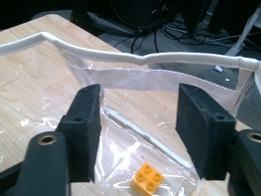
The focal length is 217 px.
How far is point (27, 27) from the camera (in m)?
0.52
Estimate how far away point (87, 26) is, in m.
1.68
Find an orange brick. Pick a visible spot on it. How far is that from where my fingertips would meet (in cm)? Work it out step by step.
Where the fingertips would meet: pixel (138, 98), depth ≈ 11.2 cm
Orange brick: pixel (147, 177), depth ≈ 28.3 cm
Ahead = object depth - fingertip depth = 28.3 - 11.2 = 17.1 cm
Right of the fingertips ≈ 2.5 cm
Down from the fingertips ≈ 11.4 cm
Distance = sqrt(ahead^2 + right^2 + down^2) = sqrt(17.1^2 + 2.5^2 + 11.4^2) = 20.7 cm
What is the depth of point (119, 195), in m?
0.28
